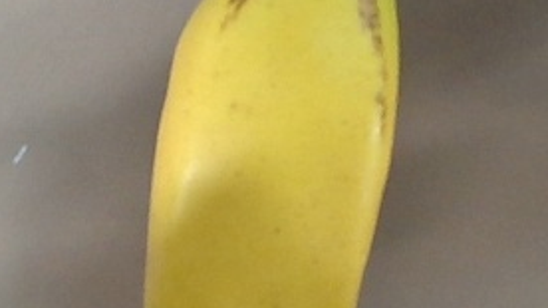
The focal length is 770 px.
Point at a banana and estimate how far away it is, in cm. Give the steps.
Position in the image: (278, 114)
Edges: (151, 197), (373, 227)
Apparent span = sqrt((373 - 151)^2 + (227 - 197)^2) = 224 px
Actual span ≈ 3.2 cm
Distance = focal length * actual span / apparent span = 770 * 3.2 / 224 = 11.0 cm
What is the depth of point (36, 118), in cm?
21.3
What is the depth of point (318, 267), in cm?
11.0
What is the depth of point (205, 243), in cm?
11.0
